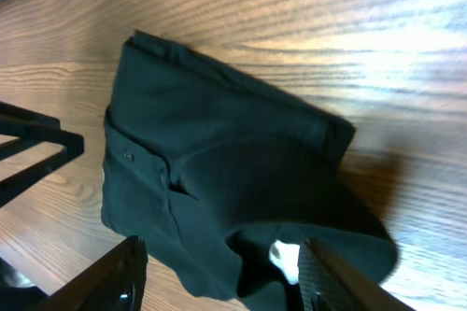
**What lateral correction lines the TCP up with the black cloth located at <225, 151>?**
0.2 centimetres right

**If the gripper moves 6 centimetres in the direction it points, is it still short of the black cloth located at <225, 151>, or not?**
yes

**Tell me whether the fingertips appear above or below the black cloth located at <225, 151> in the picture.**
below

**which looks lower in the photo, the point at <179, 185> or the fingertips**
the fingertips

